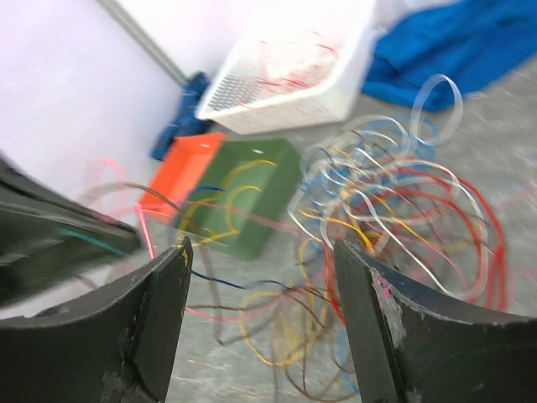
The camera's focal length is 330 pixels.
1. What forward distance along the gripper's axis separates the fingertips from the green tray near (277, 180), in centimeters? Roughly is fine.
The green tray near (277, 180): 28 centimeters.
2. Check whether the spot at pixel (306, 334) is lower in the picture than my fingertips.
Yes.
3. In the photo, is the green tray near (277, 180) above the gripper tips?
Yes.
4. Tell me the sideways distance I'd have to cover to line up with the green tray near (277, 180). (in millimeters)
About 20 millimeters to the right, I think.
